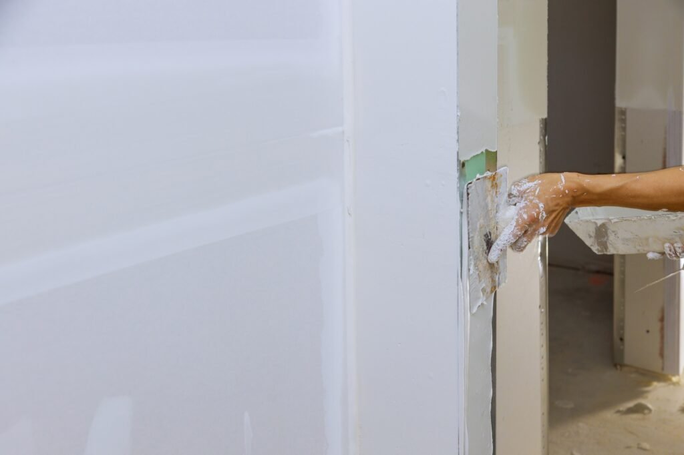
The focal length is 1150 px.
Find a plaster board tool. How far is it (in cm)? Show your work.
Location: (485, 233)
Endpoints: (473, 312), (488, 173)
Size in the image = sqrt((488 - 473)**2 + (312 - 173)**2) = 140 px
Actual size ~ 26.0 cm
Depth = focal length * actual size / size in the image = 1150 * 26.0 / 140 = 213.6 cm
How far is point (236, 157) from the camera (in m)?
1.917
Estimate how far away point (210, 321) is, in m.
1.921
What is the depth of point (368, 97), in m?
2.113
